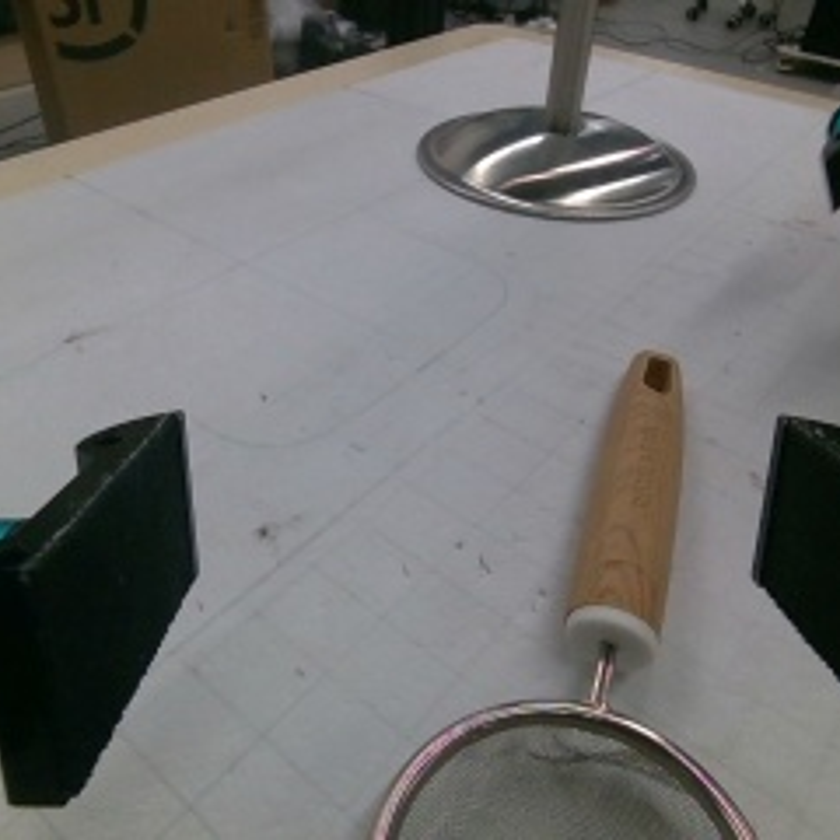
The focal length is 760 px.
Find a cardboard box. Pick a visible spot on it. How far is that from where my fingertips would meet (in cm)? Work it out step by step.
Where the fingertips would meet: pixel (467, 470), depth ≈ 11.4 cm
Cardboard box: pixel (141, 61), depth ≈ 166.8 cm
Forward = object depth - fingertip depth = 166.8 - 11.4 = 155.4 cm
Right of the fingertips ≈ -58.6 cm
Down from the fingertips ≈ -80.0 cm
Total distance = √(forward² + right² + down²) = √(155.4² + (-58.6)² + (-80.0)²) = 184.3 cm
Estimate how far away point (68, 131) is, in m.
1.67
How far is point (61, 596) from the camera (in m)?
0.07
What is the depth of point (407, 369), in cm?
26.6
